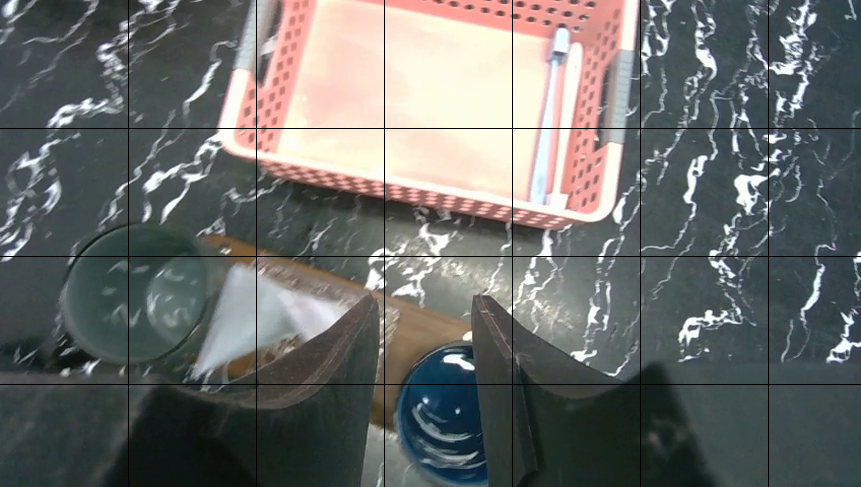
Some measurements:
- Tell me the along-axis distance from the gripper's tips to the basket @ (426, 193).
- That'd be 17.1 centimeters.
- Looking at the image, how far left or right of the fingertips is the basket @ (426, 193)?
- From here, 0.7 centimeters right.
